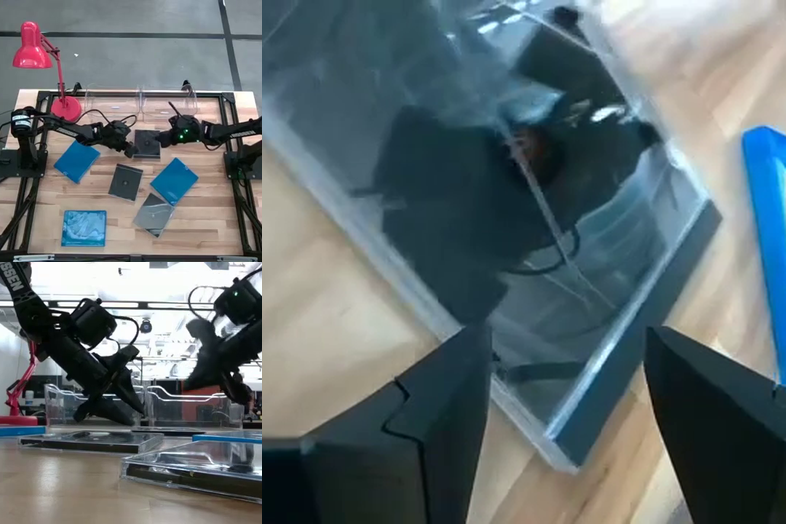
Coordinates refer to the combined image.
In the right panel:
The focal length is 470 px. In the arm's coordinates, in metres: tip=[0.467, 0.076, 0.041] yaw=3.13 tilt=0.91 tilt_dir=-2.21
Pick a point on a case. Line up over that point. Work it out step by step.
Case: pixel (566, 422)
Going straight down, the gripper lands at: (502, 363)
Gap right in the picture ≈ 0.025 m
Gap up in the picture ≈ -0.016 m
Picture right, in the arm's axes = (cos(yaw), sin(yaw)) = (cos(3.13), sin(3.13)) = (-1.000, 0.012)
Picture up, in the arm's axes = (-sin(yaw), cos(yaw)) = (-0.012, -1.000)
Move = gap right * picture right + gap up * picture up = 0.025 * (-1.000, 0.012) + (-0.016) * (-0.012, -1.000) = (-0.025, 0.016) m
Target = tip + move = (0.467, 0.076) + (-0.025, 0.016) = (0.442, 0.092) m
Length of the move = sqrt((-0.025)^2 + 0.016^2) = 0.030 m
Already lined up (within 0.02 m)? 0.030 >= 0.02, so no
